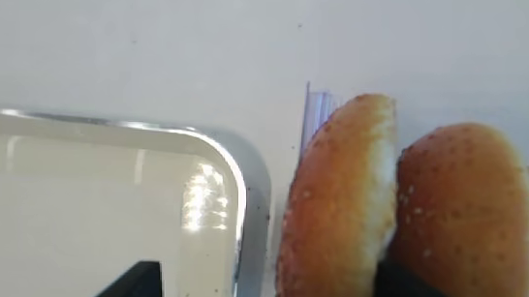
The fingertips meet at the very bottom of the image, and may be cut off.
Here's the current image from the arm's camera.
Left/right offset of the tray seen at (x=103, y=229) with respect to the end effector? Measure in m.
left: 0.078 m
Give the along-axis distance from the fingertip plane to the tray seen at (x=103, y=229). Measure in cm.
approx. 9.8 cm
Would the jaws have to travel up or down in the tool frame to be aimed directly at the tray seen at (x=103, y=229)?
down
